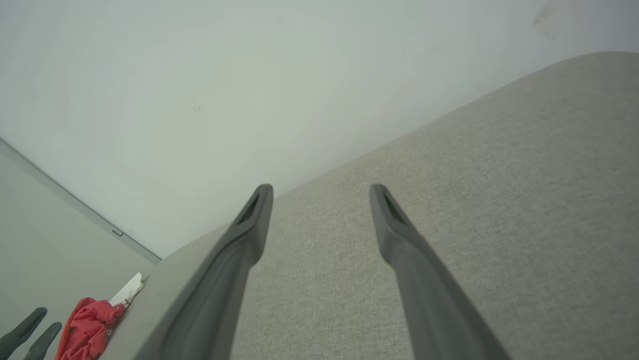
Which is the closer of the two, pixel x=196, y=339 or pixel x=484, y=117? Answer in a sentence.
=> It's pixel x=196, y=339.
Which is the more faraway one, pixel x=243, y=34 or pixel x=502, y=319? Answer in a sentence.
=> That's pixel x=243, y=34.
hey which is further back, pixel x=291, y=212 or pixel x=372, y=288
Tell me briefly.
=> Pixel x=291, y=212, by depth.
From this vantage point, how far off is pixel x=560, y=231 (centimeters)? Roughly is fine. Answer in a sentence.
=> It's 18 centimeters away.
